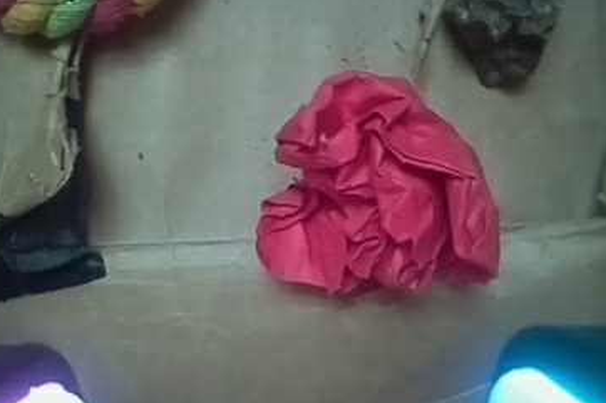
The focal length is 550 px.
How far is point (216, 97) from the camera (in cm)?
16.8
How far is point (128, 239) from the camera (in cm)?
16.5
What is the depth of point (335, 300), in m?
0.165
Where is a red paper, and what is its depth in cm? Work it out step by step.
Position in the image: (389, 208)
Edge pixels: (377, 77), (377, 285)
Apparent size = 285 - 77 = 208 px
Actual size ≈ 5.1 cm
Distance from the camera = focal length · actual size / apparent size = 550 · 5.1 / 208 = 13.5 cm
